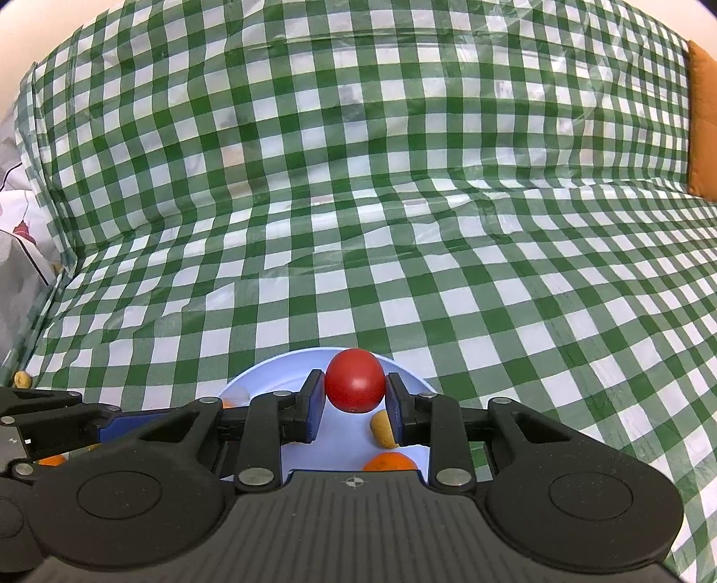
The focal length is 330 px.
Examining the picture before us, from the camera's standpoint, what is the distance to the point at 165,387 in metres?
0.28

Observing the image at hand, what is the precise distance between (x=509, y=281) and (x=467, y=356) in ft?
0.35

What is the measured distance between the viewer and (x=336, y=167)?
0.47m

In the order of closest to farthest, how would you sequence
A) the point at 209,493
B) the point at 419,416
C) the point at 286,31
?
1. the point at 209,493
2. the point at 419,416
3. the point at 286,31

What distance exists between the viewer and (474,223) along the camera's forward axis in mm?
400

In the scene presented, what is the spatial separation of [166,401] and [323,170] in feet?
1.23

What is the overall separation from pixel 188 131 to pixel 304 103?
17.3 cm

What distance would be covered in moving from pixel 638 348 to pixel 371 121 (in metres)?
0.45

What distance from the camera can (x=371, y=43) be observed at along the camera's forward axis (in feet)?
1.22

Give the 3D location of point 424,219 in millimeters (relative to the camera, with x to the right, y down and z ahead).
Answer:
(86, -102, 409)

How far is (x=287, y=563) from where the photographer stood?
0.04m

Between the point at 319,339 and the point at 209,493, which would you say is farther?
the point at 319,339

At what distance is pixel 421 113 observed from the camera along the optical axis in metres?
0.43

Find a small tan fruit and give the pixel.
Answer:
[21, 380]

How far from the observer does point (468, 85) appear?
0.41 meters

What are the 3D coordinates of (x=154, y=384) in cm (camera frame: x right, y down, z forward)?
(-19.8, 8.3, 27.9)

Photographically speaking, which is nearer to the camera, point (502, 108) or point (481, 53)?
point (481, 53)

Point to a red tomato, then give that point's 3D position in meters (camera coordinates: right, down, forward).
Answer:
(355, 380), at (0.000, 0.033, 0.133)

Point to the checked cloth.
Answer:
[403, 202]

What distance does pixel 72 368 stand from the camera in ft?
0.93
